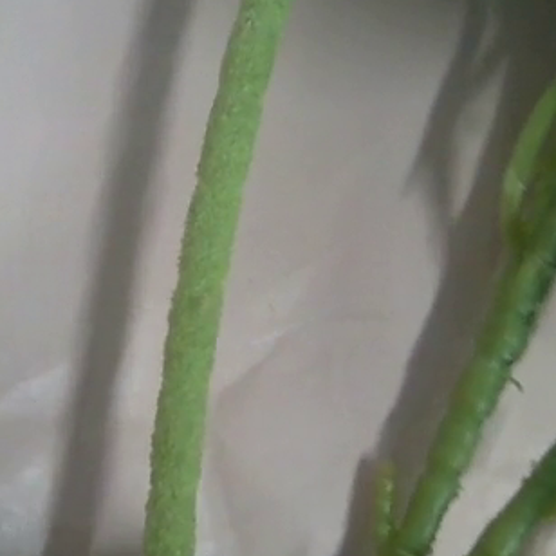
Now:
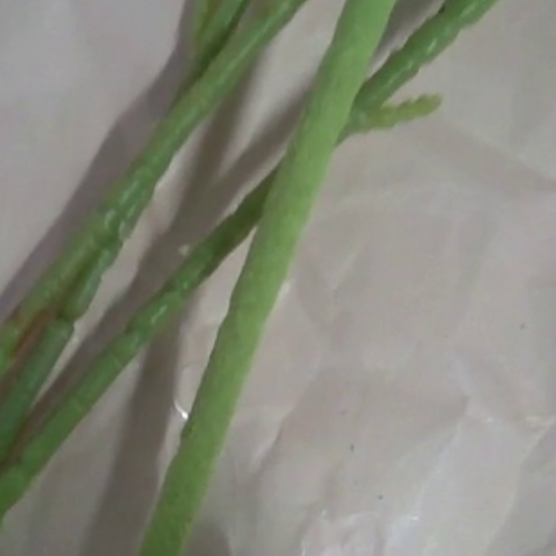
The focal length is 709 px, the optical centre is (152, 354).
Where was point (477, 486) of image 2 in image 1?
out of view
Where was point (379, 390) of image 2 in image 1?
out of view
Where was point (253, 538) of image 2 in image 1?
out of view
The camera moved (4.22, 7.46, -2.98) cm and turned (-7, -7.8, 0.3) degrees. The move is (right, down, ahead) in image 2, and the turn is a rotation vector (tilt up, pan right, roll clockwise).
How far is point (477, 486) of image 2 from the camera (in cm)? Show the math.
In image 1: out of view, so can't triangulate
Depth by eye ≈ 12.3 cm
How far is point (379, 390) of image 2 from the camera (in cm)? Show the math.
In image 1: out of view, so can't triangulate
Depth by eye ≈ 12.4 cm
